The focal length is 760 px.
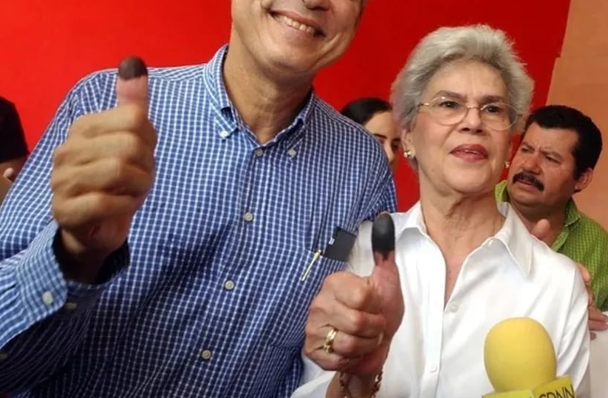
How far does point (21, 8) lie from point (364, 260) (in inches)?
60.5

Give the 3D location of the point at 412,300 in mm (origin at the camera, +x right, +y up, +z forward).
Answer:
(179, -168, 1261)

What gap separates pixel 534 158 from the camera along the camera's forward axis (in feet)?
8.17

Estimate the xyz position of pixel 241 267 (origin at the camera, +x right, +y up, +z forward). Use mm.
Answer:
(-91, -100, 1121)

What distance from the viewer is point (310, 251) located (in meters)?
1.16

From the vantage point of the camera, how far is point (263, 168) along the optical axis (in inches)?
45.9

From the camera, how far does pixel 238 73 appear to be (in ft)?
3.86

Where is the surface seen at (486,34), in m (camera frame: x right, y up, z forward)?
(0.33, 0.30, 1.39)

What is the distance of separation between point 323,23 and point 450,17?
80.1 inches

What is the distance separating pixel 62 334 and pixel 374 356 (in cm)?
37

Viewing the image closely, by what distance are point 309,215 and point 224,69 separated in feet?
0.87

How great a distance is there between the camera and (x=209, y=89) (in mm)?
1171

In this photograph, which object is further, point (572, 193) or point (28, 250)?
point (572, 193)

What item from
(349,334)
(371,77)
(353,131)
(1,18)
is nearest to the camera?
(349,334)

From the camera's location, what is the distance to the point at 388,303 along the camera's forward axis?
2.81ft

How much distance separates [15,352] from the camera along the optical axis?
90 centimetres

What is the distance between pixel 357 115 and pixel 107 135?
1946 millimetres

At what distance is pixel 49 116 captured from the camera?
2.36 meters

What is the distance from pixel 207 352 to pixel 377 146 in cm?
48

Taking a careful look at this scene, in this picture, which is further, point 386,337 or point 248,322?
point 248,322

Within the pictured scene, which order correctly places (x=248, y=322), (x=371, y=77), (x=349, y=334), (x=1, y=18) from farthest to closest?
(x=371, y=77), (x=1, y=18), (x=248, y=322), (x=349, y=334)

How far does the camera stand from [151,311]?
1.08 metres

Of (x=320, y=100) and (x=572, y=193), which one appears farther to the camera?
(x=572, y=193)
